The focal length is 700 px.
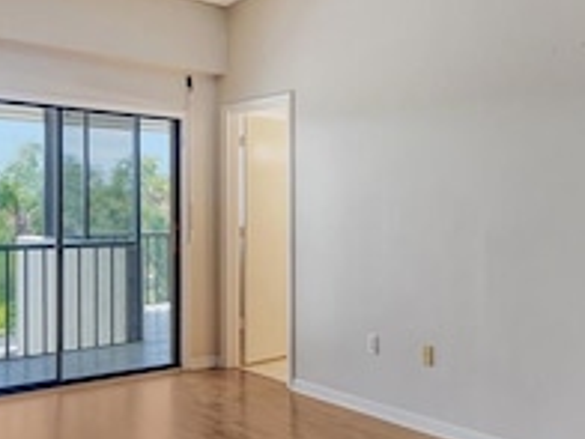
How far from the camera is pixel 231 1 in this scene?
5.72 meters

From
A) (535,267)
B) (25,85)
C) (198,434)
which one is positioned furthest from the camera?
(25,85)

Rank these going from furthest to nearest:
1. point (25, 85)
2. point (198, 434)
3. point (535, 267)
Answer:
1. point (25, 85)
2. point (198, 434)
3. point (535, 267)

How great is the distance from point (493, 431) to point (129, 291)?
3.19 m

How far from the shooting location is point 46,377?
5.32 meters

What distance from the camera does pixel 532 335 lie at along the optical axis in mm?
3382

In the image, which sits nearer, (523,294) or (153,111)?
(523,294)

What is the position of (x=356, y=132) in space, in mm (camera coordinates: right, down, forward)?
(451, -557, 4560)

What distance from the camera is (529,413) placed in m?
3.37

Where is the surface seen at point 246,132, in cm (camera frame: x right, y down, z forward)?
(-33, -70, 587)

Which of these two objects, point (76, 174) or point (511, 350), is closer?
point (511, 350)

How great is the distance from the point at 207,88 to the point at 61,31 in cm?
126

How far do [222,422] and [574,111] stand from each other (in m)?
2.68

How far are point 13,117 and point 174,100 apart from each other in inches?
46.0

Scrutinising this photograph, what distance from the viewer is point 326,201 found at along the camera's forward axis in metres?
4.84

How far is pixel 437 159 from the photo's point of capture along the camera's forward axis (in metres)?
3.95

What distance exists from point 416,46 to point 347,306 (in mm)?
1714

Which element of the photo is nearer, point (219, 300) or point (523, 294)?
point (523, 294)

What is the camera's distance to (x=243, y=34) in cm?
565

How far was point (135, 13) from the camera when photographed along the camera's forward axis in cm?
536

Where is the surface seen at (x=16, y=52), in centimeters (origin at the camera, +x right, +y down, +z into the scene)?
(-179, -111, 503)

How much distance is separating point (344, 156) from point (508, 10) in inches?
59.6

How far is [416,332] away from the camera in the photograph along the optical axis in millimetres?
4086
